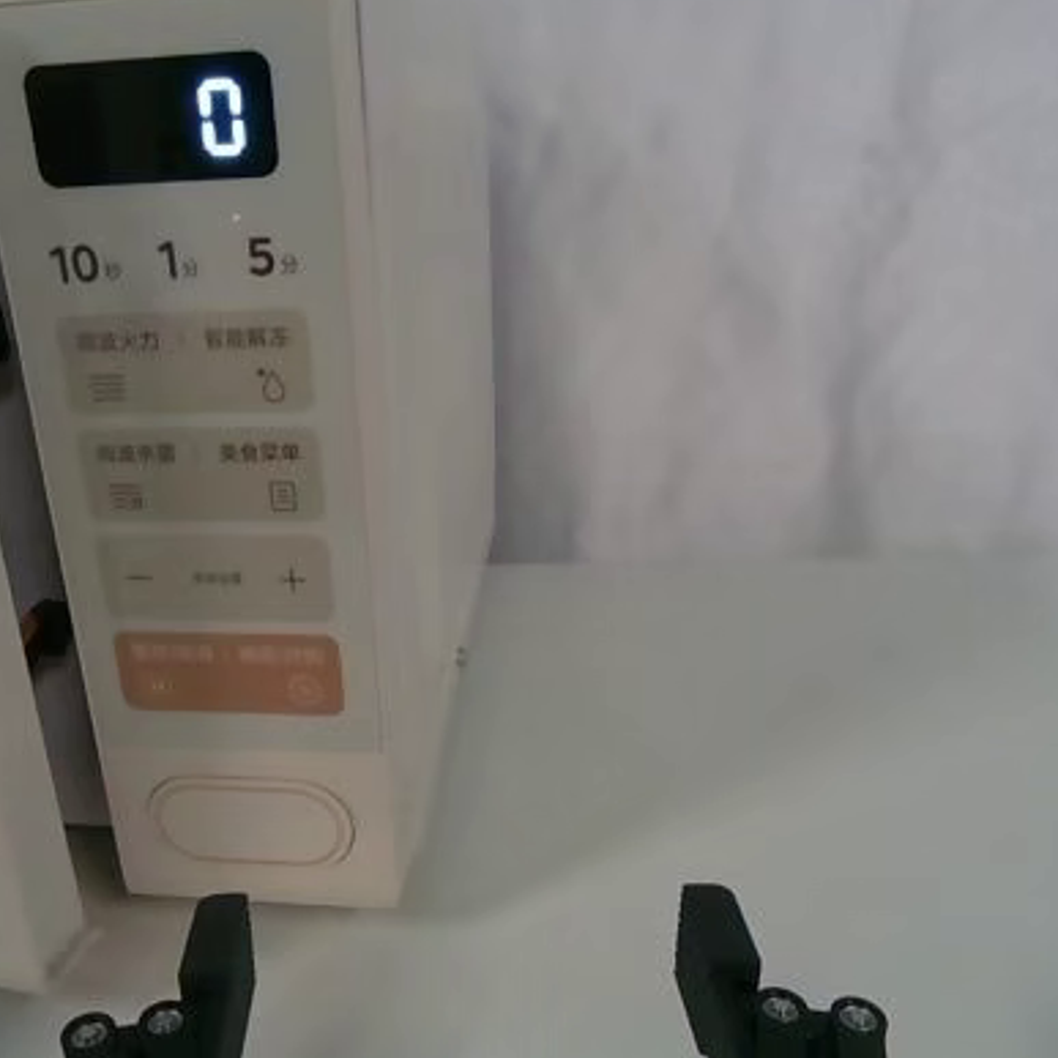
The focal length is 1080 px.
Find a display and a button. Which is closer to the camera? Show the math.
Display: at (162, 118), depth ~ 21.7 cm
Button: at (217, 818), depth ~ 28.9 cm
Compare the depths: 21.7 < 28.9
Closer to the camera: display
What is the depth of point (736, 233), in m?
0.537
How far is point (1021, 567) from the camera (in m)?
0.501
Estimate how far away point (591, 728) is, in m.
0.396
